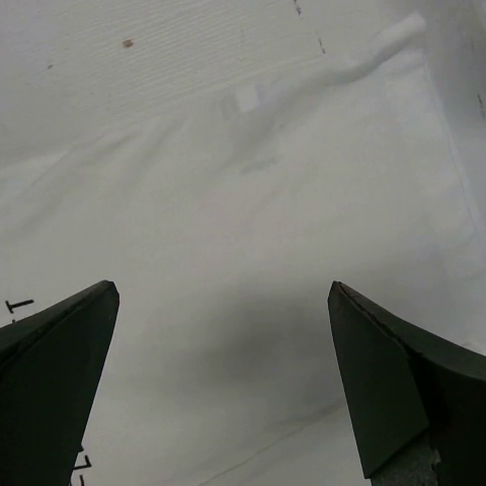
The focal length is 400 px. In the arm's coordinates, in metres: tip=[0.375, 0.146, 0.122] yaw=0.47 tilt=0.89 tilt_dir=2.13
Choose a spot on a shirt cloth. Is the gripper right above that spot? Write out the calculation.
Shirt cloth: pixel (249, 223)
Spot straight below the gripper: (247, 274)
Offset right in the image ≈ 0.001 m
Offset up in the image ≈ 0.033 m
Image right, in the arm's axes = (cos(yaw), sin(yaw)) = (cos(0.47), sin(0.47)) = (0.892, 0.453)
Image up, in the arm's axes = (-sin(yaw), cos(yaw)) = (-0.453, 0.892)
Move = offset right × image right + offset up × image up = 0.001 × (0.892, 0.453) + 0.033 × (-0.453, 0.892) = (-0.014, 0.030) m
Goal = tip + move = (0.375, 0.146) + (-0.014, 0.030) = (0.361, 0.176) m
Length of the move = √((-0.014)² + 0.030²) = 0.033 m
Lined up (within 0.02 m)? 0.033 ≥ 0.02, so no
